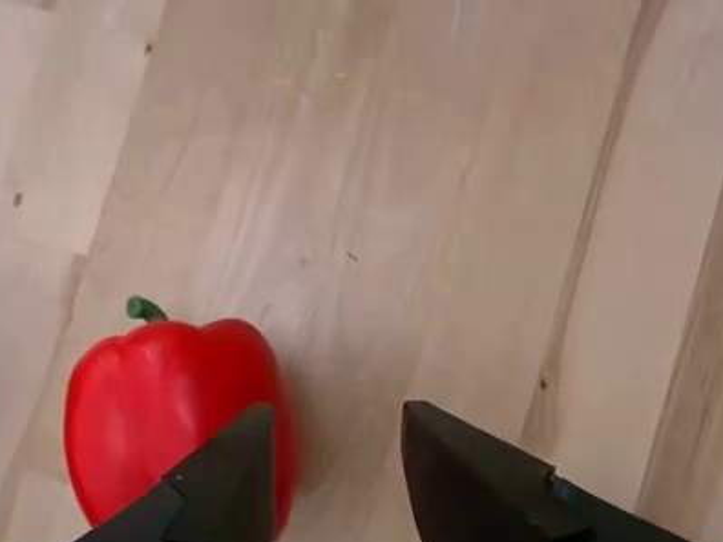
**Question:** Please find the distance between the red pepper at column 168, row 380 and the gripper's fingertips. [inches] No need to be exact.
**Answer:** 3 inches

